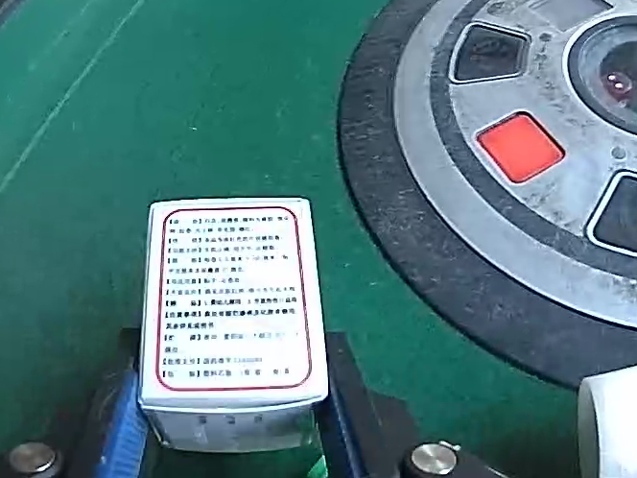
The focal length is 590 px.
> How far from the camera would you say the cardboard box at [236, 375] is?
101 mm.
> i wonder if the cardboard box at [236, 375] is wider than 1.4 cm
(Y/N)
Y.
